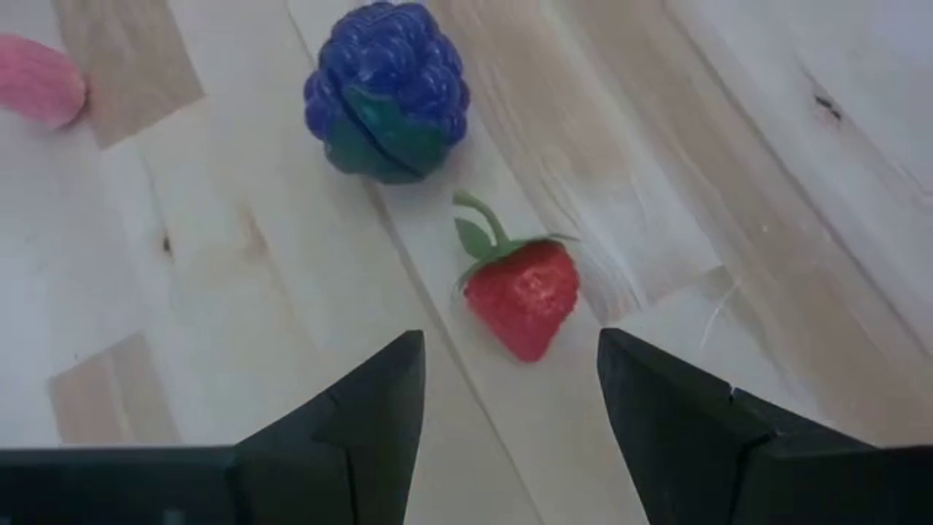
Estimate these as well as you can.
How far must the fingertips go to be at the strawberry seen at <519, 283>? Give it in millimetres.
22
